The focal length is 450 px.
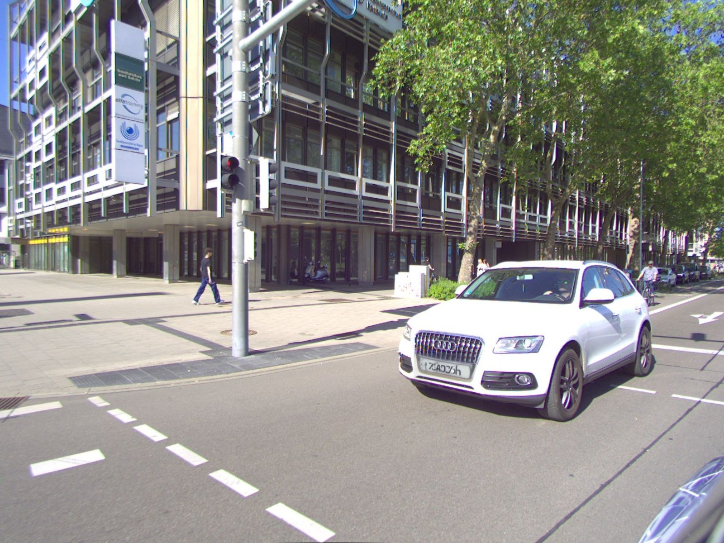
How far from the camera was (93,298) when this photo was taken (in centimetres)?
1489

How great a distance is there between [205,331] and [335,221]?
13048 millimetres

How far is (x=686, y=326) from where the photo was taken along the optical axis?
12314 mm

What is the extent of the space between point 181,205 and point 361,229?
1041cm

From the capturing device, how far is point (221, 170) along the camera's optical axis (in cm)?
711

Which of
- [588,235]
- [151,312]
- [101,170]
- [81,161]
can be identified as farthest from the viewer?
[588,235]

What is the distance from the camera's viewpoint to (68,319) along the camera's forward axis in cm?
1034

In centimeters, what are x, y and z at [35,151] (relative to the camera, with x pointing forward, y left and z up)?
(2682, 2044, 721)

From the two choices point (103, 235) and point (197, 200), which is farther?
point (103, 235)

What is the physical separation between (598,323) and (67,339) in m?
8.78

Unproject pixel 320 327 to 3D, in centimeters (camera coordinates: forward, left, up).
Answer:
(1055, 99, -127)

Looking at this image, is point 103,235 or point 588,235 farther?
point 588,235

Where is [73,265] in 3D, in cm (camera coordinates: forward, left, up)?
(3312, 2212, 41)

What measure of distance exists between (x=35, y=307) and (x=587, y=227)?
48050 mm

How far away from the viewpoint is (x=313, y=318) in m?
11.8

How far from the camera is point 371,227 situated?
2407cm

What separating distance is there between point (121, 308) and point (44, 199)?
59.0 feet

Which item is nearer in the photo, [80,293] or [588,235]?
[80,293]

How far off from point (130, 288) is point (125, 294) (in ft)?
12.9

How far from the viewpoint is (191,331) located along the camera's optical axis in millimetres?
9339

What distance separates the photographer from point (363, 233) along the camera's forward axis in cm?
2402

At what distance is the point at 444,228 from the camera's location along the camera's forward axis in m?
26.9

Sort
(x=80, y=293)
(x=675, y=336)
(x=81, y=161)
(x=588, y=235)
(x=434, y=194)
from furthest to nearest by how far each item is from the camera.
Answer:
(x=588, y=235)
(x=434, y=194)
(x=81, y=161)
(x=80, y=293)
(x=675, y=336)
